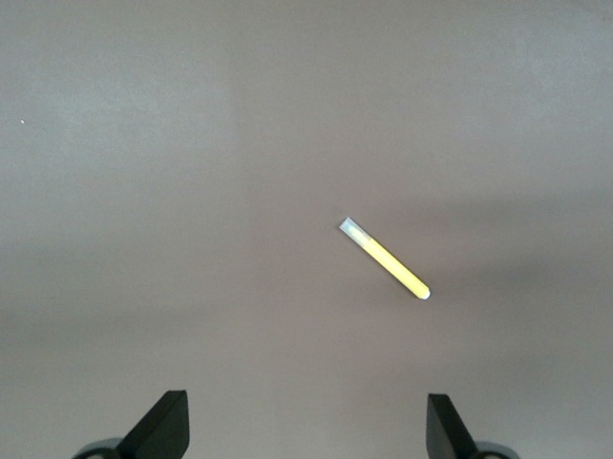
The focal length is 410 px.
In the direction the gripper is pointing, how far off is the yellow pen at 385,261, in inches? The yellow pen at 385,261 is 11.8 inches ahead.
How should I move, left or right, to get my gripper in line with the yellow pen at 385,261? For the yellow pen at 385,261, it's right.
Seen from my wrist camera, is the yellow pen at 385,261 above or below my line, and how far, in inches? The yellow pen at 385,261 is 0.7 inches up.
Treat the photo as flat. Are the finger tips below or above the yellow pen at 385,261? The finger tips appear below the yellow pen at 385,261 in the photo.
